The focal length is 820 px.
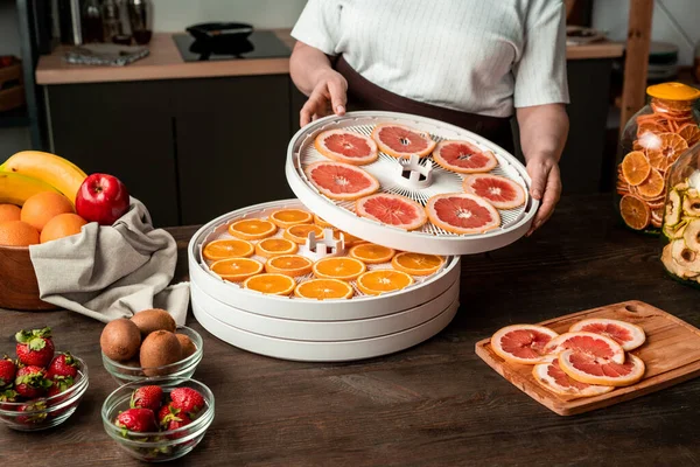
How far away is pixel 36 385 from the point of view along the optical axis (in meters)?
1.06

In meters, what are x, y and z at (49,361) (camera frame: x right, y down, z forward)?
(-0.41, 0.17, 1.12)

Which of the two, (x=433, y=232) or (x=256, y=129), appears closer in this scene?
(x=433, y=232)

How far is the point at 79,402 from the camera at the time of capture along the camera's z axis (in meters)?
1.16

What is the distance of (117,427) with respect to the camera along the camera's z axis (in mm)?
992

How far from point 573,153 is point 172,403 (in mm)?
2795

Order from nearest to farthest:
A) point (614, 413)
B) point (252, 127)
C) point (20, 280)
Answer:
point (614, 413) < point (20, 280) < point (252, 127)

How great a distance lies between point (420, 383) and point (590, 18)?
3.10 metres

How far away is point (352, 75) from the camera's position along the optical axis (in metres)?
1.89

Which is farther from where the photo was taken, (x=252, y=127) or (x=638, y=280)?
(x=252, y=127)

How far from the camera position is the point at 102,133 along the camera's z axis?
3062 millimetres

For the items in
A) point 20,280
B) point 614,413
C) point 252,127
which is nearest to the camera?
point 614,413

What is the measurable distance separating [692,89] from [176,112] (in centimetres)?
198

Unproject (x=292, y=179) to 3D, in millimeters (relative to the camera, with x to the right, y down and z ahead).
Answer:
(-99, -93, 1398)

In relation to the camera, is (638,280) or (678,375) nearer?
(678,375)

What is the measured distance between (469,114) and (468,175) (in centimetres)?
35

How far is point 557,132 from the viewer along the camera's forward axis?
1.69 m

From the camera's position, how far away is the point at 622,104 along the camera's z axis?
343cm

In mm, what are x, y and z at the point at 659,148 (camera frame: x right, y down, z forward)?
(625, -171, 1652)

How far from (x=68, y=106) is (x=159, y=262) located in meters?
1.70

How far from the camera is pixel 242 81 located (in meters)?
3.11

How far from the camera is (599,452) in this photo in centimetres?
107

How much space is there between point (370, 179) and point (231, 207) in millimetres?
1905
